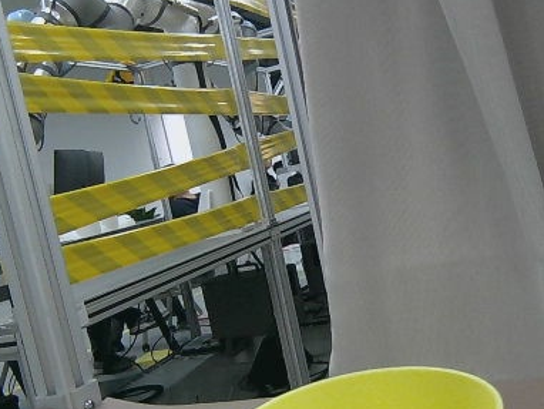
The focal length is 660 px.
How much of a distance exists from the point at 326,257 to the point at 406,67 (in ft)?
1.041

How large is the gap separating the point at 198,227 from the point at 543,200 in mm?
1308

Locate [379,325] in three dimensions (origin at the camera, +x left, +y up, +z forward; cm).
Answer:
(-16.8, -19.0, 102.1)

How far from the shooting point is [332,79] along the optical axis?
101.3cm

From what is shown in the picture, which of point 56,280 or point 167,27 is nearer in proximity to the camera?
point 56,280

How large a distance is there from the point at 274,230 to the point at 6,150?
1929mm

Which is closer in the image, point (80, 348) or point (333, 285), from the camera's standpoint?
point (80, 348)

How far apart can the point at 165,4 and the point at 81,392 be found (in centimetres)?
192.5

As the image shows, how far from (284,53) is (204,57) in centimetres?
122.5

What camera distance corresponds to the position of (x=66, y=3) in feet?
6.159

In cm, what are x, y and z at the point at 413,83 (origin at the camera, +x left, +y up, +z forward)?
(-21.7, 18.6, 100.3)

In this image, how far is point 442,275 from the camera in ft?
3.259

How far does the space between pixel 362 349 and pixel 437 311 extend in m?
0.132

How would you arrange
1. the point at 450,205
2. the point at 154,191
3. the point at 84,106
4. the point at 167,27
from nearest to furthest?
the point at 450,205 < the point at 84,106 < the point at 154,191 < the point at 167,27

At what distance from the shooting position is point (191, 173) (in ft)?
6.660

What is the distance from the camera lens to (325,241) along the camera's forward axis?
3.353 feet

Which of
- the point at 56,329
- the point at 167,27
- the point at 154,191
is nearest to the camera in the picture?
the point at 56,329

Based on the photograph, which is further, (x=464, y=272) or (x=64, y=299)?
(x=464, y=272)

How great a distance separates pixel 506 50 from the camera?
0.869m

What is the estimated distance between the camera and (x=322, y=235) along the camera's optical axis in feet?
3.376

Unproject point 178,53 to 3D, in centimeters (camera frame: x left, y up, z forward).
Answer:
(28.3, 46.3, 208.9)

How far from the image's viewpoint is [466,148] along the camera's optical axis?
0.962 metres

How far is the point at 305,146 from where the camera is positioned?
1.062 m
